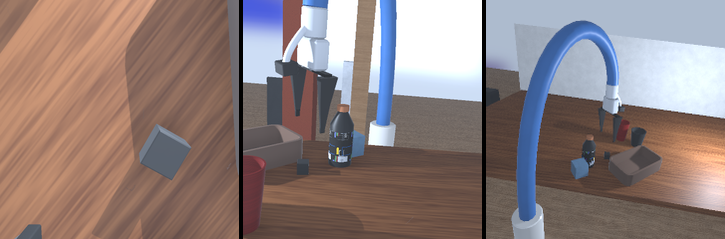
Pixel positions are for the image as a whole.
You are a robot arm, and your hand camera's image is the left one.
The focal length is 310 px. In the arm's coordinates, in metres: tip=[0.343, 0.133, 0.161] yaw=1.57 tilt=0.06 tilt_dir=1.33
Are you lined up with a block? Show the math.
Block: pixel (164, 152)
Going straight down, the gripper lands at: (156, 167)
Gap right in the picture: about 0.005 m
Gap up in the picture: about 0.011 m
Picture right, in the arm's axes = (cos(yaw), sin(yaw)) = (cos(1.57), sin(1.57)) = (0.001, 1.000)
Picture up, in the arm's axes = (-sin(yaw), cos(yaw)) = (-1.000, 0.001)
Move = gap right * picture right + gap up * picture up = 0.005 * (0.001, 1.000) + 0.011 * (-1.000, 0.001) = (-0.011, 0.005) m
Target = tip + move = (0.343, 0.133) + (-0.011, 0.005) = (0.332, 0.138) m
Length of the move = sqrt((-0.011)^2 + 0.005^2) = 0.012 m
Lined up (within 0.02 m)? 0.012 < 0.02, so yes
